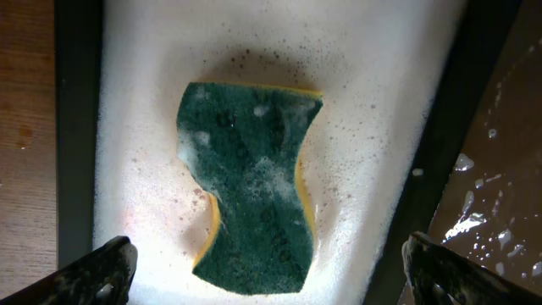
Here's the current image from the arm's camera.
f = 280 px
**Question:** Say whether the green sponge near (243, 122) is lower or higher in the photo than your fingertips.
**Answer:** Higher.

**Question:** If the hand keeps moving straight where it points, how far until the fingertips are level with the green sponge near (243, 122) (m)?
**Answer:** 0.058 meters.

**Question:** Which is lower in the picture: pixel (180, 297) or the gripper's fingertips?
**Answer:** Pixel (180, 297).

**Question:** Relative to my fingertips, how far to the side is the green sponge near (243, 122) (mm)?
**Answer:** 13 millimeters left.

